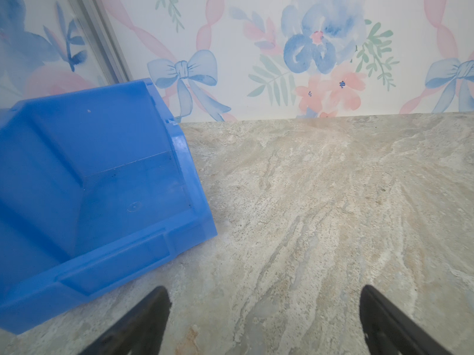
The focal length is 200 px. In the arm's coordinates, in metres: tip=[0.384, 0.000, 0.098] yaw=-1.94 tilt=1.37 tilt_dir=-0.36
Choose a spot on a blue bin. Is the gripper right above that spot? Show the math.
Blue bin: pixel (96, 203)
Spot straight below the gripper: (271, 353)
Error right in the picture: about -0.230 m
Error up in the picture: about 0.153 m
Picture right, in the arm's axes = (cos(yaw), sin(yaw)) = (cos(-1.94), sin(-1.94)) = (-0.361, -0.933)
Picture up, in the arm's axes = (-sin(yaw), cos(yaw)) = (0.933, -0.361)
Move = error right * picture right + error up * picture up = -0.230 * (-0.361, -0.933) + 0.153 * (0.933, -0.361) = (0.226, 0.159) m
New position = tip + move = (0.384, 0.000) + (0.226, 0.159) = (0.610, 0.159) m
Distance to move = sqrt(0.226^2 + 0.159^2) = 0.276 m
Lined up (within 0.02 m)? 0.276 >= 0.02, so no
